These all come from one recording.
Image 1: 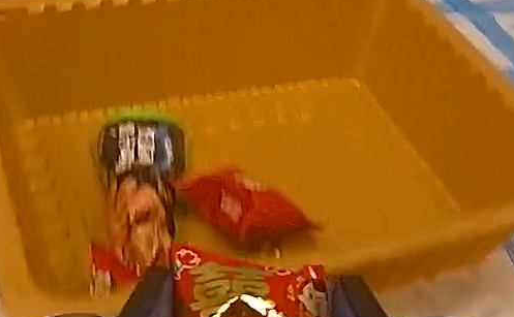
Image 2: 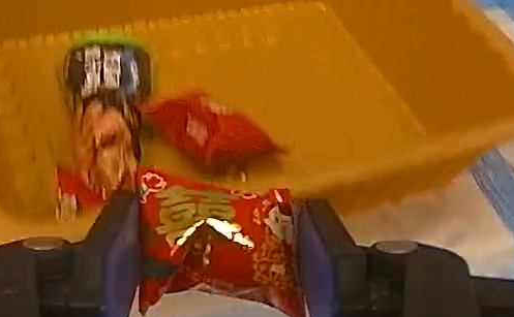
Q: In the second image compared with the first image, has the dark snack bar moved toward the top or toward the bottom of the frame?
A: Toward the top
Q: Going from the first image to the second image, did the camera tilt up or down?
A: Down
